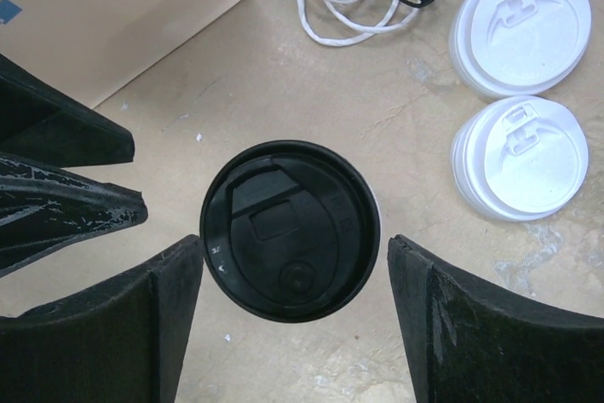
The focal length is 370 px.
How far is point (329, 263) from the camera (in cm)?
16.0
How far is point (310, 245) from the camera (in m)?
0.160
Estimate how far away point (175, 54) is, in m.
0.308
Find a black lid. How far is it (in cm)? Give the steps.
Location: (290, 220)
Edge pixels: (290, 141), (290, 321)
Apparent size = 321 − 141 = 180 px
Physical size ≈ 8.0 cm
Distance from the camera = focal length × physical size ÷ apparent size = 370 × 8.0 ÷ 180 = 16.4 cm
